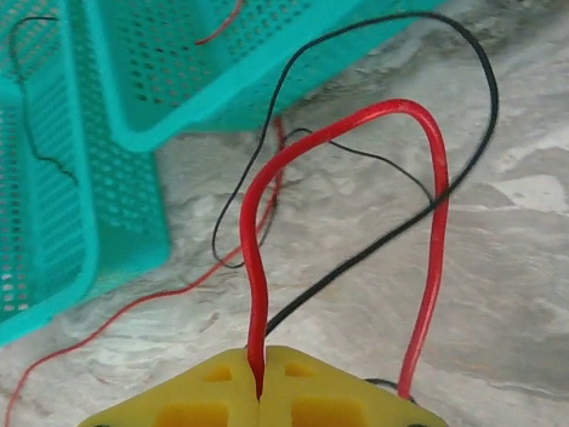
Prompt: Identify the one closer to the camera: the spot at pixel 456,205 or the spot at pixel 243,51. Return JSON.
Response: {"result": "spot at pixel 456,205"}

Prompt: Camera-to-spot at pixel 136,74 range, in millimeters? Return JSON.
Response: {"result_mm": 319}

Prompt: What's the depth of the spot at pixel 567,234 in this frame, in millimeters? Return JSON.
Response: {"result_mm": 250}

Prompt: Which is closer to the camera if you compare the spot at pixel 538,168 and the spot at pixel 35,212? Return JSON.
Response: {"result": "spot at pixel 538,168"}

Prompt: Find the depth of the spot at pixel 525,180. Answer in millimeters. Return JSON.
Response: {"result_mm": 263}

